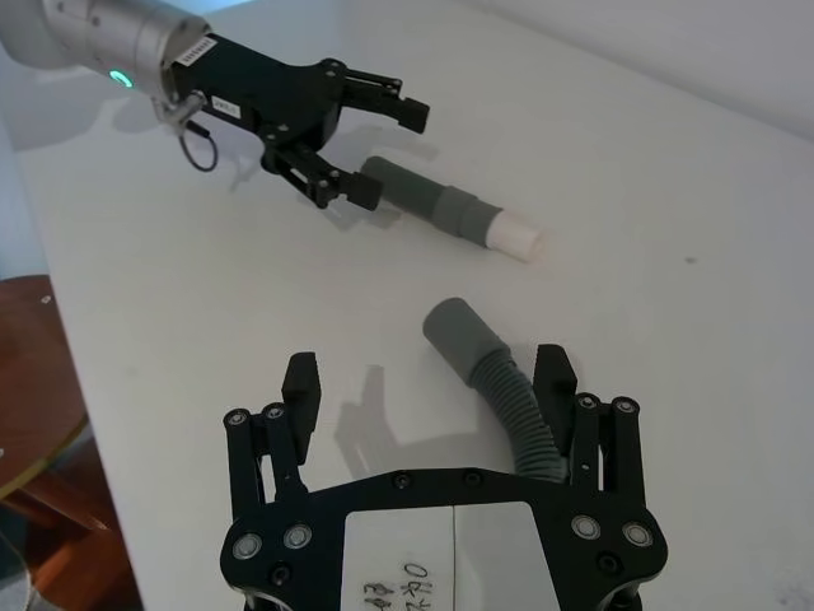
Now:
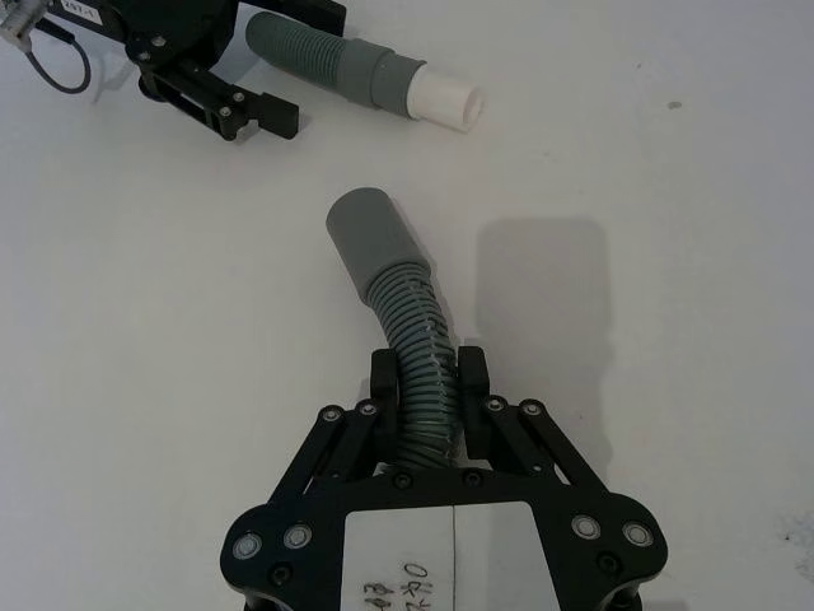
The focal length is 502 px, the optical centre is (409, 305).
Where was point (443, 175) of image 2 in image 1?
[510, 294]
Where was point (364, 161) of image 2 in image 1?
[448, 276]
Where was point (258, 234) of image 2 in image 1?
[361, 322]
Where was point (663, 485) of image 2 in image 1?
[680, 552]
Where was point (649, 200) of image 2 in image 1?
[670, 331]
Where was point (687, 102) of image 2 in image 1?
[699, 261]
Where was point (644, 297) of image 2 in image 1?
[665, 404]
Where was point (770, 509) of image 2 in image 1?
[765, 580]
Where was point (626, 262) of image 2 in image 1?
[652, 376]
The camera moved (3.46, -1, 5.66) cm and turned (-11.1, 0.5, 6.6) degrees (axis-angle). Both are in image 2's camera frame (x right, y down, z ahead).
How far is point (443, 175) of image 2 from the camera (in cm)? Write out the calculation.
Match in image 1: (510, 294)
Lens distortion: small
With the camera's turn undone = (510, 294) rotated by (11.1, -0.5, -6.6) degrees = (500, 184)
Disparity in x = 500 - 443 = 57 px
Pixels from centre = 500 - 409 = 91 px
Depth = (focal length * move right - pixels from centre * move ahead) / disparity = (502 * 3.46 - 91 * 5.66) / 57 = (1736.92 - 515.06) / 57 = 1221.86 / 57 = 21.4 cm
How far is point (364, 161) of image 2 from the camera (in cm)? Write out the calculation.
Match in image 1: (448, 276)
Lens distortion: small
With the camera's turn undone = (448, 276) rotated by (11.1, -0.5, -6.6) degrees = (435, 172)
Disparity in x = 435 - 364 = 71 px
Pixels from centre = 435 - 409 = 26 px
Depth = (focal length * move right - pixels from centre * move ahead) / disparity = (502 * 3.46 - 26 * 5.66) / 71 = (1736.92 - 147.16) / 71 = 1589.76 / 71 = 22.4 cm
